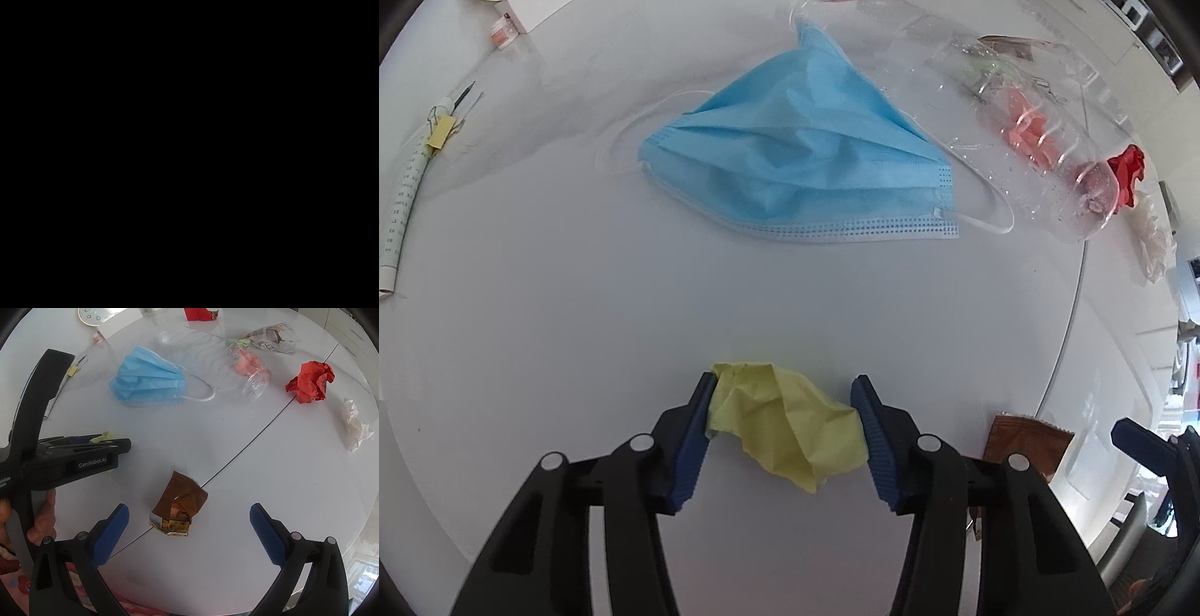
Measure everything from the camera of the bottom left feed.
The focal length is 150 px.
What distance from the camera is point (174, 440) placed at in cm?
17.9

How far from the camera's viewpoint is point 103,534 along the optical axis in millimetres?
66

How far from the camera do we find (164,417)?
191 millimetres

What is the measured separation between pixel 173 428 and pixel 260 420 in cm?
11.1

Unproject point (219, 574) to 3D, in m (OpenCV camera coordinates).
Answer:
(0.034, 0.127, 0.128)

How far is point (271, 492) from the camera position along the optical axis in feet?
0.462

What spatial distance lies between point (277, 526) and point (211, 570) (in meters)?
0.106

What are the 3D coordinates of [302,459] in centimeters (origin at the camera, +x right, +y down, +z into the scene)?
(13.8, -0.4, 14.1)

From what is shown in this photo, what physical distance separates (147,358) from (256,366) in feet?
0.525

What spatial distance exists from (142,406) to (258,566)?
26.6 cm

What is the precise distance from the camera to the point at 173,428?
0.603ft

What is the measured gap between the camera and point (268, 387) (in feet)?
0.564

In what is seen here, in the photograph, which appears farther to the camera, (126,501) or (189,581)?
(126,501)

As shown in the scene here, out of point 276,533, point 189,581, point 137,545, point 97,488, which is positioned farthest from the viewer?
point 97,488

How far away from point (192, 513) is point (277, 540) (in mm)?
92

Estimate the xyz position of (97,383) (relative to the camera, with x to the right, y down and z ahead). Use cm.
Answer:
(-21.7, -18.7, 26.0)

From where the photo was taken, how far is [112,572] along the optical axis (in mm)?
150

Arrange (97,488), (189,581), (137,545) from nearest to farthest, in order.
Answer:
(189,581) → (137,545) → (97,488)

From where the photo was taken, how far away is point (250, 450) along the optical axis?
0.515ft

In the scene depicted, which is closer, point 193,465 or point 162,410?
point 193,465

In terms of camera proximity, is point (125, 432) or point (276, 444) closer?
point (276, 444)

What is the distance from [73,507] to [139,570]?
0.159 m

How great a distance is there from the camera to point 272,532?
70 millimetres
